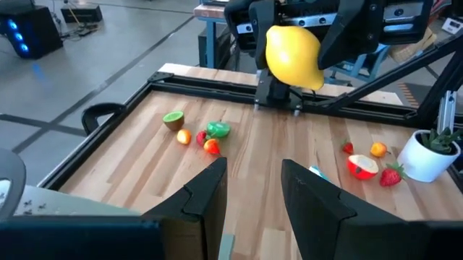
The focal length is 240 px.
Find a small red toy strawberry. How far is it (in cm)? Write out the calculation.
Location: (393, 174)
Edges: (389, 164), (393, 184)
Apparent size = √((393 - 389)² + (184 - 164)²) = 20 px
Actual size ≈ 3.9 cm
Distance from the camera = focal length · actual size / apparent size = 240 · 3.9 / 20 = 46.8 cm
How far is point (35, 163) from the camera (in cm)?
157.3
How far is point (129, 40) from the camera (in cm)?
345.2
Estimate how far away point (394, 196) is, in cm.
42.7
